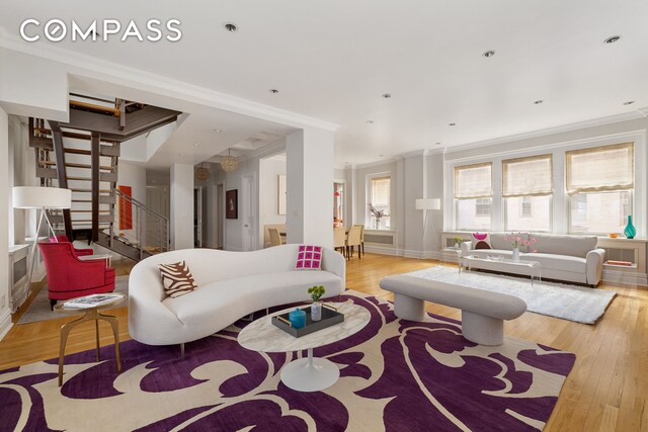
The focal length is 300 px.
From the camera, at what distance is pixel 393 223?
28.9 ft

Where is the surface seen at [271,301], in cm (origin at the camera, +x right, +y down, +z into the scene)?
(-57, 95, 333)

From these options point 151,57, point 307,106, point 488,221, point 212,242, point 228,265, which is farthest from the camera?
point 212,242

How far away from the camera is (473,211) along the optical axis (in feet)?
23.6

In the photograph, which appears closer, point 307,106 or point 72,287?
point 72,287

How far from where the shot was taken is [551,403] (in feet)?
6.29

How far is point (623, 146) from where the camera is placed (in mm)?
5172

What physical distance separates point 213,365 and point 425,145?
6.48 metres

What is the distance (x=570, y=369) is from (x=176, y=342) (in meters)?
3.13

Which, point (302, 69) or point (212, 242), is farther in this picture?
point (212, 242)

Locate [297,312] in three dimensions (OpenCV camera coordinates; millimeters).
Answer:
(-194, 695, 2182)

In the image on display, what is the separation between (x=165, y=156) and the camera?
7.21 m

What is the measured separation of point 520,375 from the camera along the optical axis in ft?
7.36

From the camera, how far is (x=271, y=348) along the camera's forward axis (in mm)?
1869

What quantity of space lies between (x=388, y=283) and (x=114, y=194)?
482cm

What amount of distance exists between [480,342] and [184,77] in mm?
4221

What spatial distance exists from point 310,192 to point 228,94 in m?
1.93

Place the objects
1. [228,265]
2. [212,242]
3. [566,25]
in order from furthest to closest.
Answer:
[212,242] → [228,265] → [566,25]

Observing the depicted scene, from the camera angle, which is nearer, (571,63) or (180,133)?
(571,63)

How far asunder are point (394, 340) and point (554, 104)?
438cm

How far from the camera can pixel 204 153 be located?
6.84 metres

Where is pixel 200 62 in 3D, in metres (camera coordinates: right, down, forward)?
(-1.31, -1.64, 3.22)

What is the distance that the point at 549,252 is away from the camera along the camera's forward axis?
5543 mm
